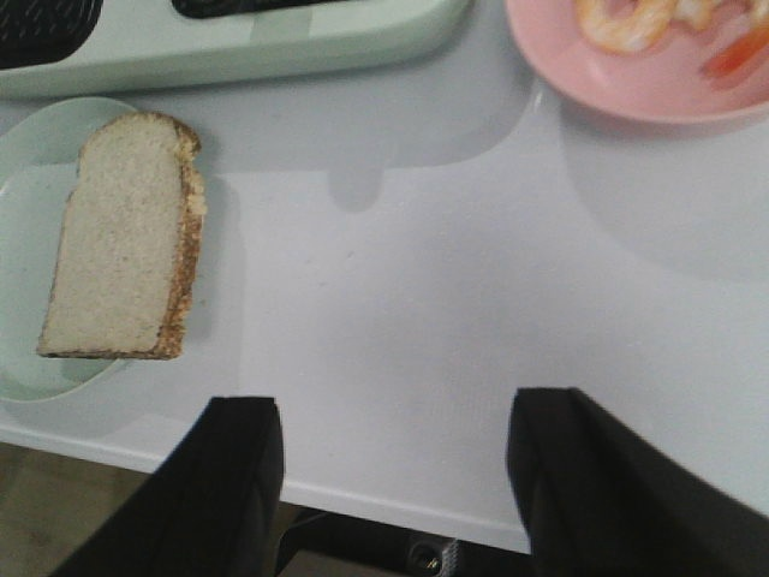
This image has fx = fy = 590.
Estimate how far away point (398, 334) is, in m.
0.29
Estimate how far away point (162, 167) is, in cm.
31.3
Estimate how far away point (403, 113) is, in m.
0.31
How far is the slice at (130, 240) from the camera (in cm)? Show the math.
Actual size ≈ 13.2 cm
Edges: (108, 357), (156, 113)
Size in the image = √((156 − 108)² + (357 − 113)²) = 249 px
Distance = focal length × actual size / size in the image = 590 × 13.2 / 249 = 31.3 cm
